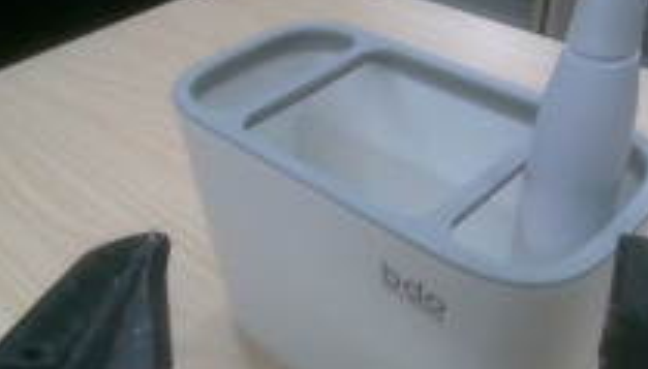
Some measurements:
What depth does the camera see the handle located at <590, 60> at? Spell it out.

fifteen centimetres

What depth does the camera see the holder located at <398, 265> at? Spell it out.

seventeen centimetres

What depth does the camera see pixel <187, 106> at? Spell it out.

twenty-two centimetres

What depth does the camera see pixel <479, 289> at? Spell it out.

sixteen centimetres

